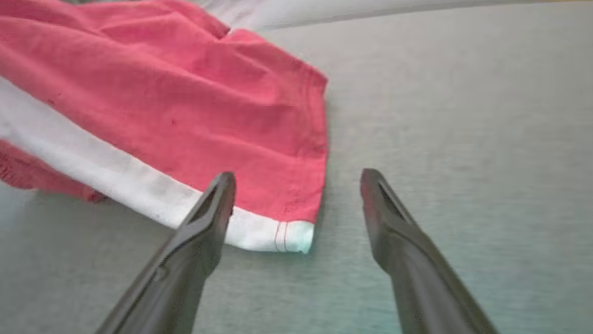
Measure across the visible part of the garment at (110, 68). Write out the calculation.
Actual span ≈ 14.5 cm
Endpoints: (77, 195), (129, 1)
Apparent span = sqrt((129 - 77)^2 + (195 - 1)^2) = 201 px
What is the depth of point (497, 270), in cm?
13.2
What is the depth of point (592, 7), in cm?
30.6
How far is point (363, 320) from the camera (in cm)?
13.1
